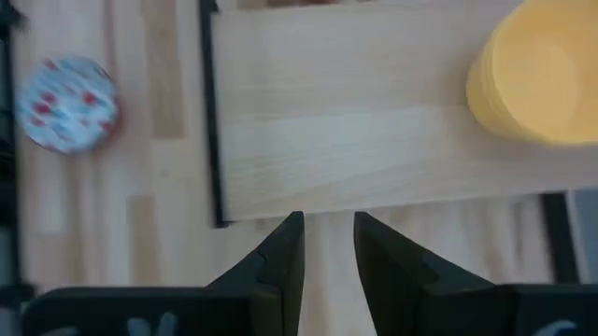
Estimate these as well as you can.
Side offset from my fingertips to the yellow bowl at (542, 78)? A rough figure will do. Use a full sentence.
Relative to the jaws, the side-to-side position of the yellow bowl at (542, 78) is 19 cm to the right.
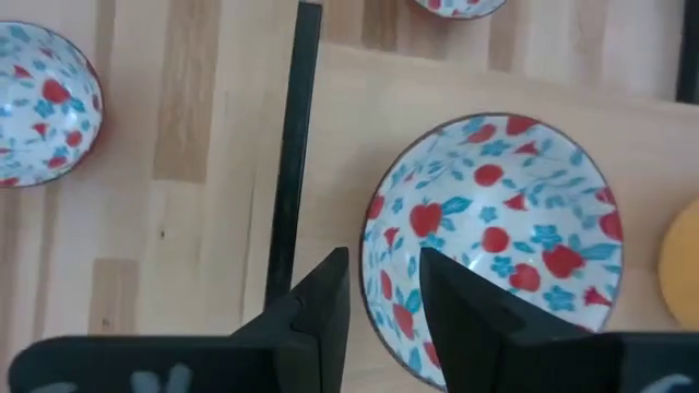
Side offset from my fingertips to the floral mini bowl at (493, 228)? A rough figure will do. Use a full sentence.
Relative to the jaws, the side-to-side position of the floral mini bowl at (493, 228) is 7 cm to the right.
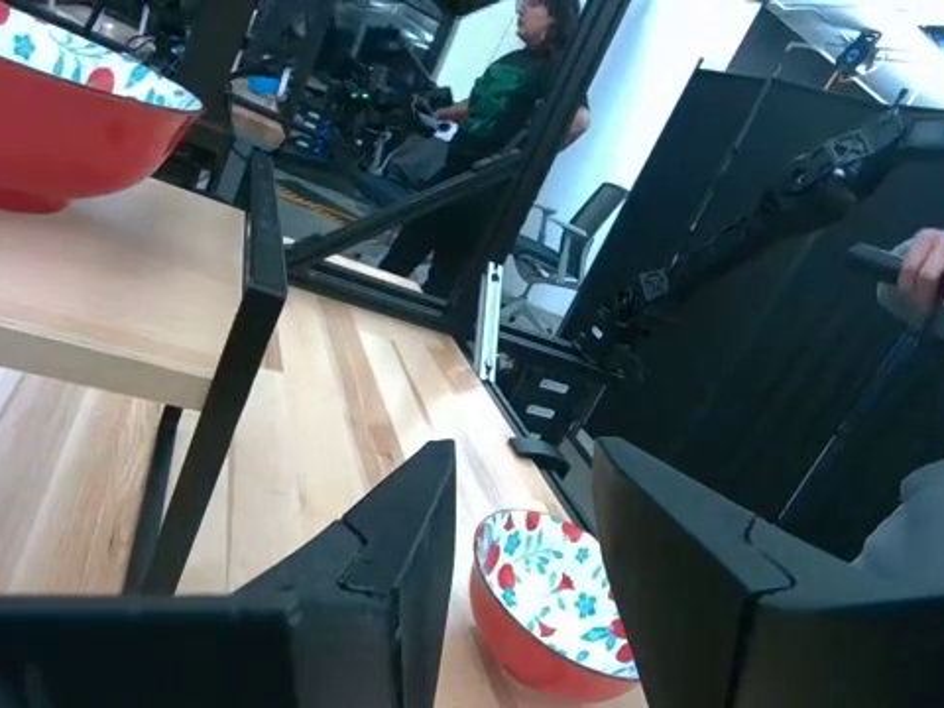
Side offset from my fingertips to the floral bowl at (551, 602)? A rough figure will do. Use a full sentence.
Relative to the jaws, the side-to-side position of the floral bowl at (551, 602) is 4 cm to the right.
